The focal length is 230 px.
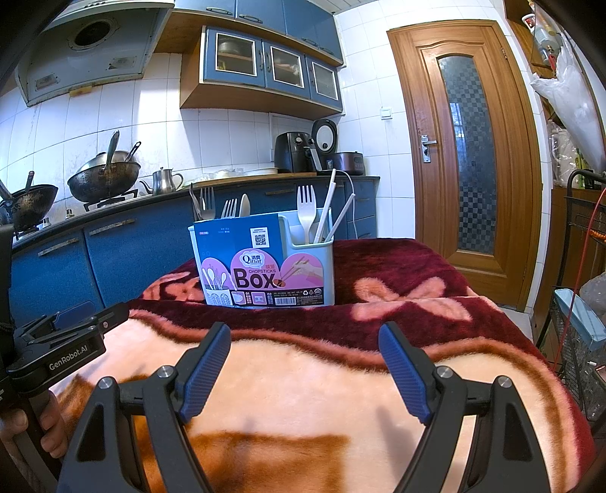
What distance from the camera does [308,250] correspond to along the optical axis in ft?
0.87

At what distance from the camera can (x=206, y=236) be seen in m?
0.28

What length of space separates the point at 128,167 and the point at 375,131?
1.47 meters

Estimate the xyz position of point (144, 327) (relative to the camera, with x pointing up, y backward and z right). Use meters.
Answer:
(-0.085, -0.249, -0.213)

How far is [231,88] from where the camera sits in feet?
2.86

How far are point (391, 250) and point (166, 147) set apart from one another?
1.17m

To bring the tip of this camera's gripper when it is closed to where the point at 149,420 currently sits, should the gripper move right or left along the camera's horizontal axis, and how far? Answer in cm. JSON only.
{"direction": "left", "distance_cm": 4.7}

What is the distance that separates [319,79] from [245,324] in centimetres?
165.5

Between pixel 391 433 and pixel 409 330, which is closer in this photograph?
pixel 391 433

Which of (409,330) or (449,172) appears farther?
(449,172)

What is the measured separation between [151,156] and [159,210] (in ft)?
1.95

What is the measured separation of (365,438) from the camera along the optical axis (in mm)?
107

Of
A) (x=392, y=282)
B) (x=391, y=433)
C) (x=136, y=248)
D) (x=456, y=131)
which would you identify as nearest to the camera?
(x=391, y=433)

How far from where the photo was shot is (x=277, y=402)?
146 mm

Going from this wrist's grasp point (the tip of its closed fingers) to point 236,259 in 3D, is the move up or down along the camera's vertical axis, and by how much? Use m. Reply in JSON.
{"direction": "up", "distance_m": 0.041}

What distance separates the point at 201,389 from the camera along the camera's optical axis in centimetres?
7.3

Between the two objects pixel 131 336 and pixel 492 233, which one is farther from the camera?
pixel 492 233

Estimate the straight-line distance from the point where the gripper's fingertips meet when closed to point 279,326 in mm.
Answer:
124

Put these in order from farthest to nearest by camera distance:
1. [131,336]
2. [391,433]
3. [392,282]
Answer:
[392,282] > [131,336] > [391,433]

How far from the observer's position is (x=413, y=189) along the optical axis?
4.371 ft

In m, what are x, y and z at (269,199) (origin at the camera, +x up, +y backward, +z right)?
(0.253, -0.894, -0.136)

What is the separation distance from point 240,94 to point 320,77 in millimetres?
634

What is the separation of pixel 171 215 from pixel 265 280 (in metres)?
0.53

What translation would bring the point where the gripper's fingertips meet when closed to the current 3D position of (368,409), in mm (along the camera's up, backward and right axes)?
(-62, -1, 42)

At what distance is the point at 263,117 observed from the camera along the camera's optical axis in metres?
1.32

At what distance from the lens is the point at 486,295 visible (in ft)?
3.68

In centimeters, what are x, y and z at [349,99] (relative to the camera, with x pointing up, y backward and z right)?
(121.2, -138.3, 34.0)
